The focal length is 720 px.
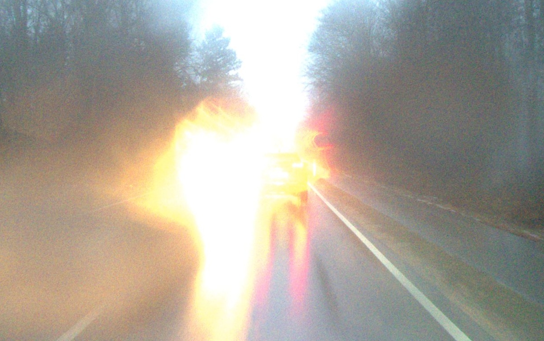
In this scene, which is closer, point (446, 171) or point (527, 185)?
point (527, 185)

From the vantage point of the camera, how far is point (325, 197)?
2105 cm

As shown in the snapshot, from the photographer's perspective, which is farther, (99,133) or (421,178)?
(99,133)

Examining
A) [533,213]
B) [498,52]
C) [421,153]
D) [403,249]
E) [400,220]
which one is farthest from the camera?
[421,153]

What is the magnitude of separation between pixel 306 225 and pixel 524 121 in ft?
35.1

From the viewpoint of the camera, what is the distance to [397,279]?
9188 millimetres

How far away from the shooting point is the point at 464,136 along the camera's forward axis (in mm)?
41317

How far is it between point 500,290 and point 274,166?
12594 millimetres

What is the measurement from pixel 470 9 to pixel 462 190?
25.2 feet

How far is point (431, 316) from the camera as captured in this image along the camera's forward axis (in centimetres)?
717

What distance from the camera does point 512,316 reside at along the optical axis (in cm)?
707

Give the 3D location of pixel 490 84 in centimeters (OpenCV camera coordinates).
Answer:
(931, -346, 3035)

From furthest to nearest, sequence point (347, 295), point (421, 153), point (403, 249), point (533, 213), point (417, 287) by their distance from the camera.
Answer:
point (421, 153)
point (533, 213)
point (403, 249)
point (417, 287)
point (347, 295)

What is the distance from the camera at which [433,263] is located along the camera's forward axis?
1035cm

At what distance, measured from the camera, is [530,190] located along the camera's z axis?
23723mm

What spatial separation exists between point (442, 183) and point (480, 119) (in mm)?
4861

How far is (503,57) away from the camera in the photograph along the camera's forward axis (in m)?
26.6

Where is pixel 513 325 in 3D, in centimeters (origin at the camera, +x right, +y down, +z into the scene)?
(227, 138, 674)

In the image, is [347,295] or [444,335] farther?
[347,295]

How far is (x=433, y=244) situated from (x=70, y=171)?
31.8m

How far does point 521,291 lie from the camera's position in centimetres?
856

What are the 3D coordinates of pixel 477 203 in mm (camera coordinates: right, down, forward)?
(8306, 1268, 28928)

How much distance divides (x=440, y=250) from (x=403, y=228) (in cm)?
352
